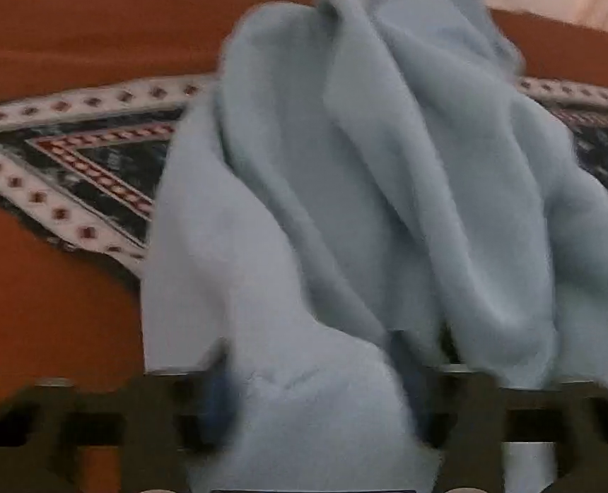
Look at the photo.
Roughly how far is the spot at (x=175, y=417) from the spot at (x=27, y=142) in the actual scene? Answer: Approx. 0.280 meters.
Which lies at the greater depth: the spot at (x=27, y=142) or the spot at (x=150, y=389)? Answer: The spot at (x=27, y=142).
Range to the spot at (x=523, y=3)? Answer: Approx. 0.463 meters.
